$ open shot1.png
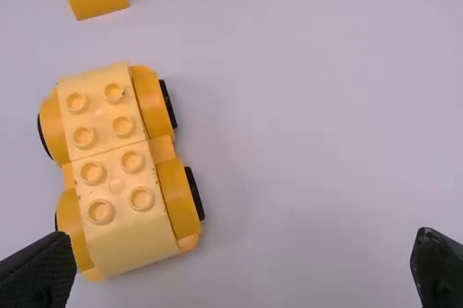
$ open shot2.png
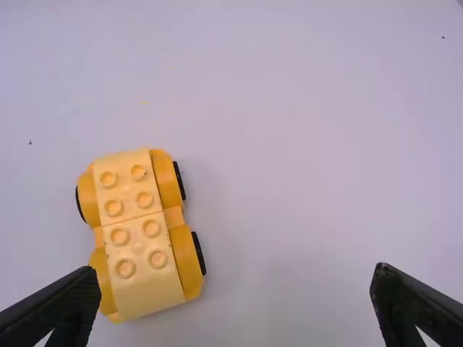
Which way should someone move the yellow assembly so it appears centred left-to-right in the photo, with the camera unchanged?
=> right
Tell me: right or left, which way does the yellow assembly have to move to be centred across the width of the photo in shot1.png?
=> right
